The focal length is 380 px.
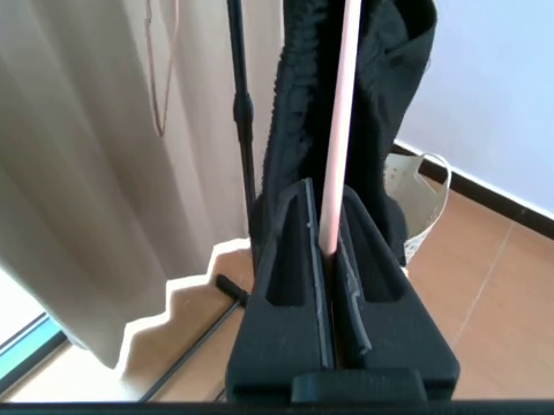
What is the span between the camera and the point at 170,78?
75.8 centimetres

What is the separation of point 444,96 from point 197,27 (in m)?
1.11

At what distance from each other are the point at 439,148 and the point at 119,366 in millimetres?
1475

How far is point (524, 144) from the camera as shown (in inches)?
53.28

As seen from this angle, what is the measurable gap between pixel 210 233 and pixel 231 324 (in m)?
0.33

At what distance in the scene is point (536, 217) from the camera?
1.46 metres

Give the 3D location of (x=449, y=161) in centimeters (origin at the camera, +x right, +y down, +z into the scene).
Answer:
(75.9, -20.1, 161.0)

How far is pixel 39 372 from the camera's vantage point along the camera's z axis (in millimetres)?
1136

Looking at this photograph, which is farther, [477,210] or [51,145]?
[477,210]

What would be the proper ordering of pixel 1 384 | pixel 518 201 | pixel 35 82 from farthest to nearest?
pixel 518 201
pixel 1 384
pixel 35 82

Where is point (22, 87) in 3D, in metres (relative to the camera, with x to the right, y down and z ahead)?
(-0.394, -0.187, 0.591)

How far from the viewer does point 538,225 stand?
1469mm

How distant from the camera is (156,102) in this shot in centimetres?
76.8

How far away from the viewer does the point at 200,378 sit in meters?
1.14

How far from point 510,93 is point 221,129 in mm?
1062

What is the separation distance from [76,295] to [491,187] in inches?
60.92

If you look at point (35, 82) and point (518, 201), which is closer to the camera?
point (35, 82)

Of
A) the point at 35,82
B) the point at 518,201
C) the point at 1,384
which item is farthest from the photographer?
the point at 518,201

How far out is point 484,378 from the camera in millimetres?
1095

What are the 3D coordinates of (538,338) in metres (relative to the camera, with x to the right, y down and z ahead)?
(0.852, 0.427, 1.172)

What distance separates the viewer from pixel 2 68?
0.56 metres

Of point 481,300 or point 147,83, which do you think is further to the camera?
point 481,300

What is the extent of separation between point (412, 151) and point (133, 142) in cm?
129.5
